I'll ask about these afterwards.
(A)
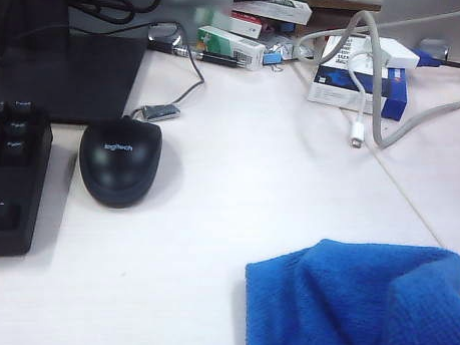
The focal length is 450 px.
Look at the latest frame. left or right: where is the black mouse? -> Left.
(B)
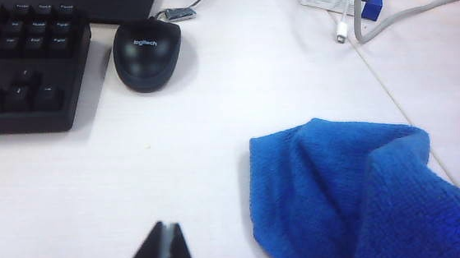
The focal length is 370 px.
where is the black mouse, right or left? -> Left.
